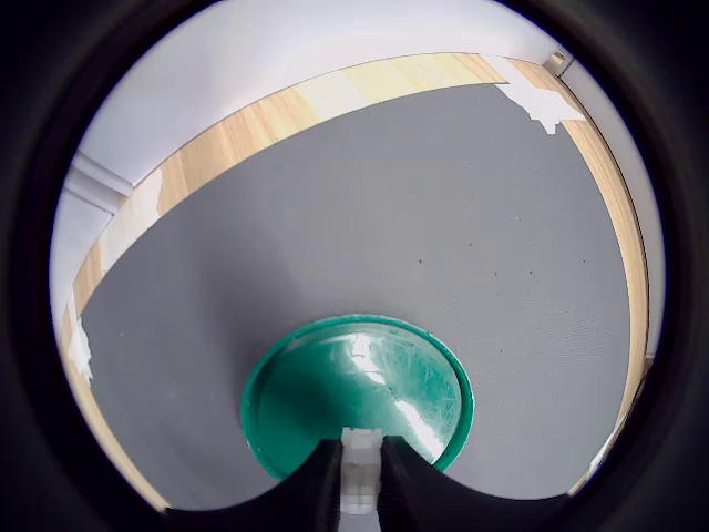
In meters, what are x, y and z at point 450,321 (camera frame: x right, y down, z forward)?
(0.033, 0.017, 0.108)

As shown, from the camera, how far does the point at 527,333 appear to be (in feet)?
0.36

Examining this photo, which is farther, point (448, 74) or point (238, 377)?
point (448, 74)

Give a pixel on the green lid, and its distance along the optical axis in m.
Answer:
(415, 388), 0.101 m

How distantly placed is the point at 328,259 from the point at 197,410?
85mm

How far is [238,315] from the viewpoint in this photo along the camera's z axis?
0.347 feet

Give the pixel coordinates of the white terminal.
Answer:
[360,471]

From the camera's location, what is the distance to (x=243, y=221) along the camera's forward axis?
4.32 inches

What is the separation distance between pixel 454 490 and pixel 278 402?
75 mm

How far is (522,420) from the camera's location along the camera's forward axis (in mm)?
104

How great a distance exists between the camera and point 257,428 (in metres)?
0.10

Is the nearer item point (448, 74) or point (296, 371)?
point (296, 371)

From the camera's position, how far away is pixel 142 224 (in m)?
0.11

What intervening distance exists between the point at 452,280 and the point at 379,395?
4.8 centimetres

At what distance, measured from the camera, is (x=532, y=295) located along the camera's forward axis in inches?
4.36

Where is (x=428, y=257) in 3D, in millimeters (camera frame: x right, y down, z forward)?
(25, -6, 111)

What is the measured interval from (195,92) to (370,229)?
9.7 cm

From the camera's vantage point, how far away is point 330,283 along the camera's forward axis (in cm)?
10.8
